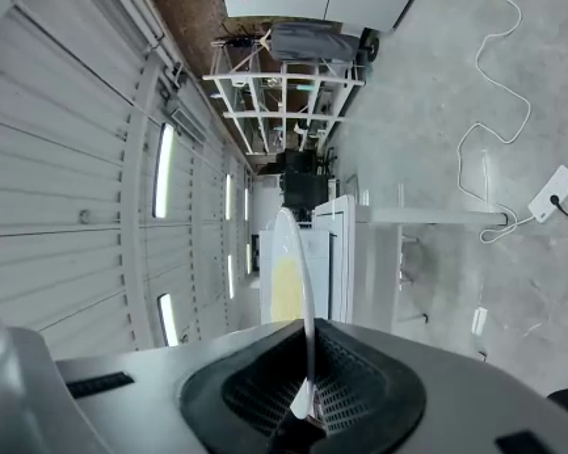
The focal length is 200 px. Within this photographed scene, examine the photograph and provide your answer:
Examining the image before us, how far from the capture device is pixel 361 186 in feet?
7.581

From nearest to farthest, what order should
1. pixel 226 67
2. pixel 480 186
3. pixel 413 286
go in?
pixel 480 186 < pixel 413 286 < pixel 226 67

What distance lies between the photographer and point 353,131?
2517mm

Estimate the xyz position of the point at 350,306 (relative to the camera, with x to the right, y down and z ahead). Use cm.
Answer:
(18.8, 23.0, 52.8)

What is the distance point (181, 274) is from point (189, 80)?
10.907 ft

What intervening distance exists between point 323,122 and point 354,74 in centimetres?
154.4

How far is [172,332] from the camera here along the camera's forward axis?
236.5 cm

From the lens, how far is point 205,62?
2.428 m

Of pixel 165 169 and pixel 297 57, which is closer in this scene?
pixel 297 57

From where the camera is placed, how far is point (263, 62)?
240.0cm

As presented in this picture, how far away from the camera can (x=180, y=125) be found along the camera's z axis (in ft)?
9.630

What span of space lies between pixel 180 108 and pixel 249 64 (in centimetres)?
130.5

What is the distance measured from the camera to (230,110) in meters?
2.840

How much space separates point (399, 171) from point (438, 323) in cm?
118.5

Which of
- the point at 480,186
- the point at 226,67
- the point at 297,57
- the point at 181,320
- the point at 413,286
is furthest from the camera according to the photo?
the point at 181,320

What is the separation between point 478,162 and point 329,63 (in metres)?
2.069

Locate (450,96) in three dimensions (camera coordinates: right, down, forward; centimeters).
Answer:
(93.8, -76.7, 78.1)

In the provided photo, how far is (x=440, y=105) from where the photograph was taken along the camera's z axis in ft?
2.892

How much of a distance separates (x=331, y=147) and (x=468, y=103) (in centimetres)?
328.6

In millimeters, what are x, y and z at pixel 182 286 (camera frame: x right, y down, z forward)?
(-1901, 1104, 3509)

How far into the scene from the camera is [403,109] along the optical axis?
129.2cm

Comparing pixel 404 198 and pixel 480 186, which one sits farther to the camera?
pixel 404 198

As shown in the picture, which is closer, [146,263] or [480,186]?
[480,186]
